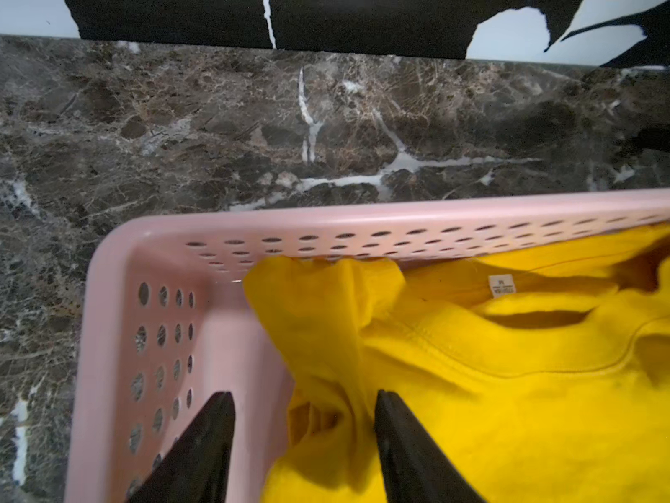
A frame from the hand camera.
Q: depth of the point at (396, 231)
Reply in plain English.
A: Measured from the camera, the point at (396, 231) is 11.6 cm away.
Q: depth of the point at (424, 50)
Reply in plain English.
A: Measured from the camera, the point at (424, 50) is 22.8 cm away.
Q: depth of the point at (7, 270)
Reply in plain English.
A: Measured from the camera, the point at (7, 270) is 14.8 cm away.
